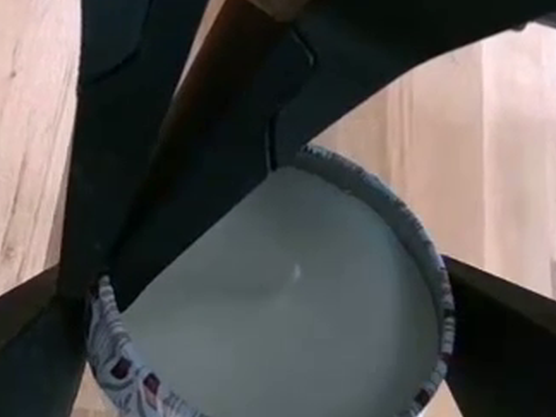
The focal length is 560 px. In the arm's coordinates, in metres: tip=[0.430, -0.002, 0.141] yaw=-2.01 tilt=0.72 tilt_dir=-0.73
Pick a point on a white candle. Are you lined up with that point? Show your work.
White candle: pixel (282, 323)
Spot straight below the gripper: (269, 276)
Gap right in the picture ≈ -0.003 m
Gap up in the picture ≈ -0.010 m
Picture right, in the arm's axes = (cos(yaw), sin(yaw)) = (cos(-2.01), sin(-2.01)) = (-0.425, -0.905)
Picture up, in the arm's axes = (-sin(yaw), cos(yaw)) = (0.905, -0.425)
Move = gap right × picture right + gap up × picture up = -0.003 × (-0.425, -0.905) + (-0.010) × (0.905, -0.425) = (-0.008, 0.007) m
Goal = tip + move = (0.430, -0.002) + (-0.008, 0.007) = (0.422, 0.005) m
Length of the move = √((-0.008)² + 0.007²) = 0.011 m
Lined up (within 0.02 m)? 0.011 < 0.02, so yes
